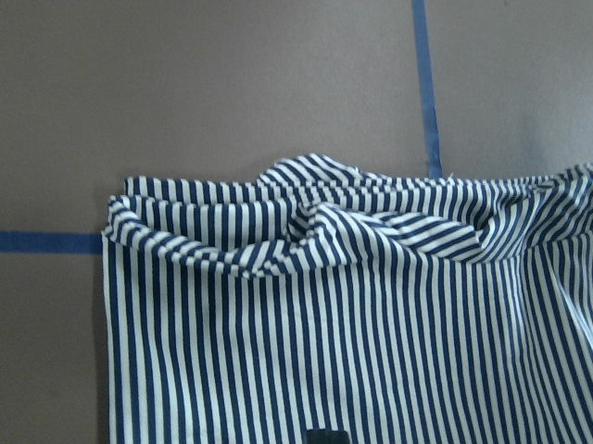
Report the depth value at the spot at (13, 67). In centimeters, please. 20.8 cm
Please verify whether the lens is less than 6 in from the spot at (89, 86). no
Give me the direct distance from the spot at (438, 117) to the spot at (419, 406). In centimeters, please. 17.2 cm
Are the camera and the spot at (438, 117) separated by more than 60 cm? no
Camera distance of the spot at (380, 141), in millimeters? 255 mm
